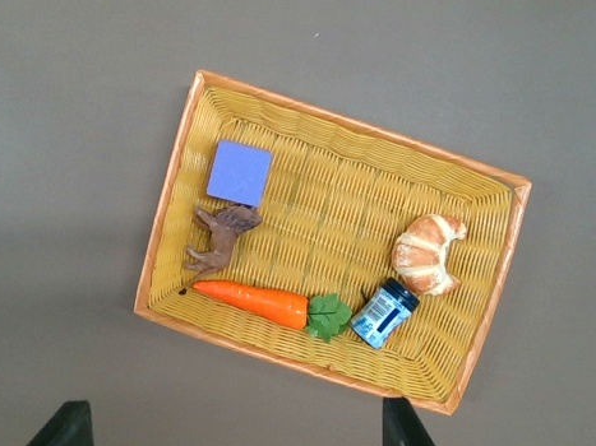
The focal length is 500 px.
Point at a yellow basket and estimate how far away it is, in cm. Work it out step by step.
Position in the image: (169, 212)
Edge pixels: (162, 191), (497, 302)
Apparent size = sqrt((497 - 162)^2 + (302 - 191)^2) = 353 px
Actual size ≈ 38.8 cm
Distance from the camera = focal length * actual size / apparent size = 500 * 38.8 / 353 = 55.0 cm
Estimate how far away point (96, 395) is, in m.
0.620
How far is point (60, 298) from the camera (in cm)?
61.1
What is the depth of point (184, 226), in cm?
57.2
